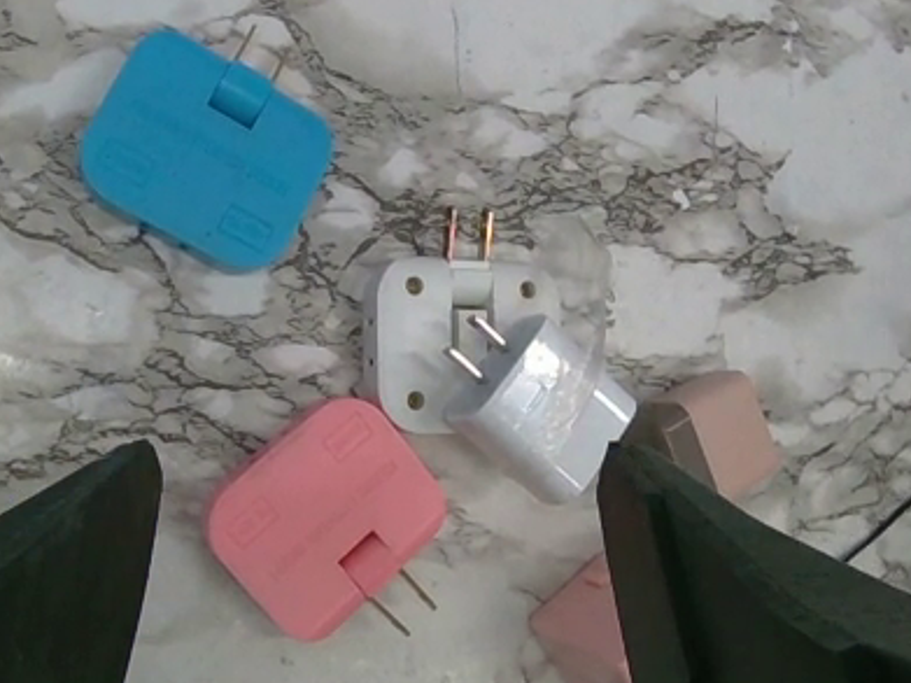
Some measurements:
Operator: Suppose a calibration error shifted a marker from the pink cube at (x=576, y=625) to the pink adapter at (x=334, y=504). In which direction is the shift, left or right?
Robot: Left
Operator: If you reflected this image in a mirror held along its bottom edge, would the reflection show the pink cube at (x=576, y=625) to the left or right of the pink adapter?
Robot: Right
